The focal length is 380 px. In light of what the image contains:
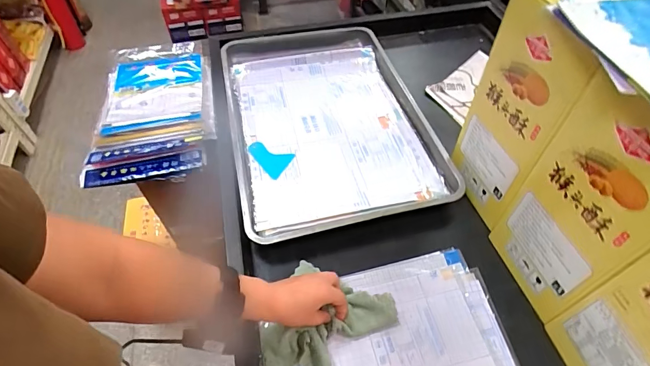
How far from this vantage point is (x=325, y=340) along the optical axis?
1.745 feet

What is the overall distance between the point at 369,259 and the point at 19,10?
2.201 metres

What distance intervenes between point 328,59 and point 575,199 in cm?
60.1

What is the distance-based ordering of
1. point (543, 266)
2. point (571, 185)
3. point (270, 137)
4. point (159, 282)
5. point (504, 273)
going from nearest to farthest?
point (159, 282), point (571, 185), point (543, 266), point (504, 273), point (270, 137)

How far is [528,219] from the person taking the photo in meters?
0.542

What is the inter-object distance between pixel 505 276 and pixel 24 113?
187.5 centimetres

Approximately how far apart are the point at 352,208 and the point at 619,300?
372mm

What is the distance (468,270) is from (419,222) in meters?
0.118

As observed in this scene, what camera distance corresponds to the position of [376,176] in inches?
27.78

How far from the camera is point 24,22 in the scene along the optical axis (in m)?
1.846

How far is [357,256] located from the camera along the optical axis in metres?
0.642

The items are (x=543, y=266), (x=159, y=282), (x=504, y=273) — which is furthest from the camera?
(x=504, y=273)

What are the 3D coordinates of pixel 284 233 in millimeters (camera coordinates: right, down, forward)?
(-66, 83, 619)

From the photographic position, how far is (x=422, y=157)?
728 millimetres

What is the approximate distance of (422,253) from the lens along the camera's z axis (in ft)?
2.075

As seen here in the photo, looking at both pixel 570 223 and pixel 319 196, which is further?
pixel 319 196

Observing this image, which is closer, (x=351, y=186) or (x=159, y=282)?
(x=159, y=282)

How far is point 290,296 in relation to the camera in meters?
0.490

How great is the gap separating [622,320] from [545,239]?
4.96 inches

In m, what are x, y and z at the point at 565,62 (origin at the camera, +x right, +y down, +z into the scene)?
(0.275, -0.137, 0.428)

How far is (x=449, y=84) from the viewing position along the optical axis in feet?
2.777

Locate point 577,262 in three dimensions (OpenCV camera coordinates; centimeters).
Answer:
(31.8, 10.0, 47.3)

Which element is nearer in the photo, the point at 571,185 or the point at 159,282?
the point at 159,282
